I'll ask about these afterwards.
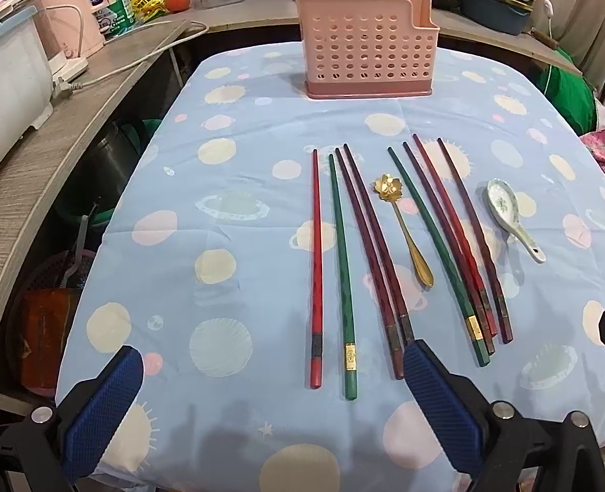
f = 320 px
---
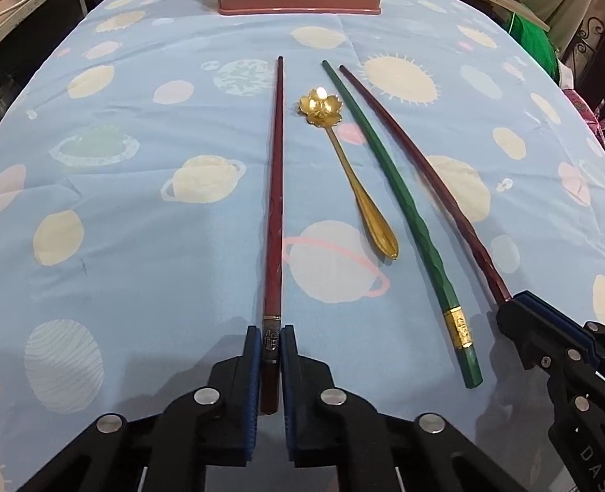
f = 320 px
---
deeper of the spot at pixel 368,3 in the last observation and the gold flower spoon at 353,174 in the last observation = the spot at pixel 368,3 in the last observation
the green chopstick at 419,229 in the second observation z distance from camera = 15.8 centimetres
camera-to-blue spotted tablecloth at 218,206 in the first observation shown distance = 29.7 centimetres
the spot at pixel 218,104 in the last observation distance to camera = 18.9 centimetres
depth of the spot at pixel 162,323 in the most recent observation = 12.6 centimetres
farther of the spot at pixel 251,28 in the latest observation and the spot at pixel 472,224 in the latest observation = the spot at pixel 251,28 in the latest observation
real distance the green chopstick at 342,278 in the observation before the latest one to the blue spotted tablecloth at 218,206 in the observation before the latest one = 13.8 centimetres
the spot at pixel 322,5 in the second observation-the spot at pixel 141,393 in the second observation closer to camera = the spot at pixel 141,393 in the second observation
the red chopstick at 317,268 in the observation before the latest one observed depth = 25.2 centimetres
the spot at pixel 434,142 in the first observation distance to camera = 33.8 centimetres
